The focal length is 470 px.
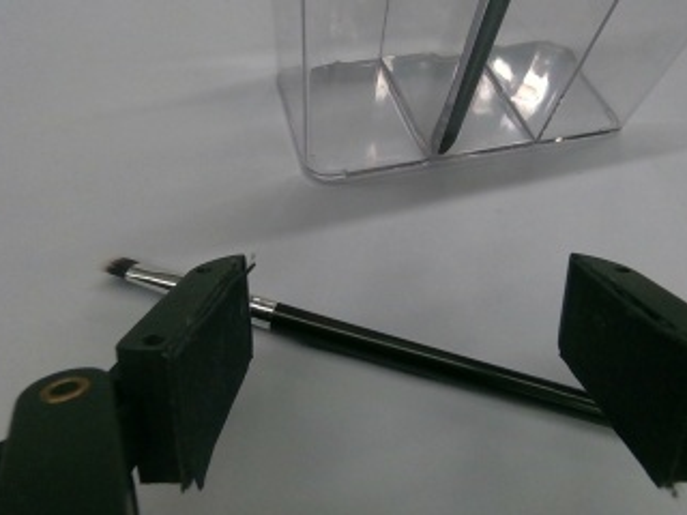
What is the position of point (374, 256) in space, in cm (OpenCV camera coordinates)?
(1.0, 0.0, 14.0)

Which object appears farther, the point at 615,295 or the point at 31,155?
the point at 31,155

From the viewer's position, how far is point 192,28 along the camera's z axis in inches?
7.60

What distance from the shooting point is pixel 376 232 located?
145 mm

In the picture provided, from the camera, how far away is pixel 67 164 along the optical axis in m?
0.152

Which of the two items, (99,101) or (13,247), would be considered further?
(99,101)

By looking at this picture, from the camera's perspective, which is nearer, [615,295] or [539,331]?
[615,295]

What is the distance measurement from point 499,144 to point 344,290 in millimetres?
79

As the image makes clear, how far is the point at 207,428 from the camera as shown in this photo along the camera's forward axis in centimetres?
7.4

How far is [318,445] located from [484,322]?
56mm

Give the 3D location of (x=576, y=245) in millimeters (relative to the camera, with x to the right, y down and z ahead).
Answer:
(75, -4, 147)

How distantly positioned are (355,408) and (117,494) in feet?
0.254

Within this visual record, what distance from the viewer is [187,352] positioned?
0.067 metres

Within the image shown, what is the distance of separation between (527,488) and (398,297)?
57mm

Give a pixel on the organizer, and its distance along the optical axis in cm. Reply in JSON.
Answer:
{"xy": [355, 119], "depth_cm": 13.4}

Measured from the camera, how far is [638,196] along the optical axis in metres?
0.160

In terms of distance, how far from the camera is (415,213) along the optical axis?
0.491 ft

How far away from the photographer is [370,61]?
0.118 metres
